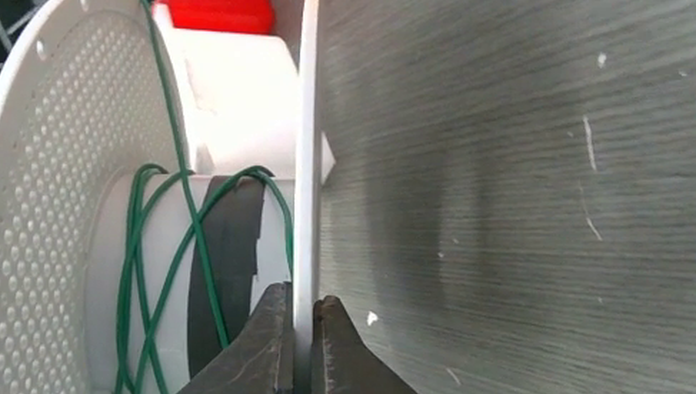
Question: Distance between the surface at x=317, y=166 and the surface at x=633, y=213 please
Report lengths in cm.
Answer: I'd say 10.5 cm.

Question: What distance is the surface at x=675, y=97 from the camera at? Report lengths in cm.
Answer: Maybe 17.1 cm.

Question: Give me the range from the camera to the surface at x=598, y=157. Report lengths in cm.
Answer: Depth: 19.3 cm.

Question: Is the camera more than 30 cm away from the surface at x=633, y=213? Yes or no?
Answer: no

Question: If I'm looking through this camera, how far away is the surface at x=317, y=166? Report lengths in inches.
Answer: It's about 5.0 in away.

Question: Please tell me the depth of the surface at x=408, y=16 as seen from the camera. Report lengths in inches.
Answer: The camera is 10.9 in from the surface at x=408, y=16.

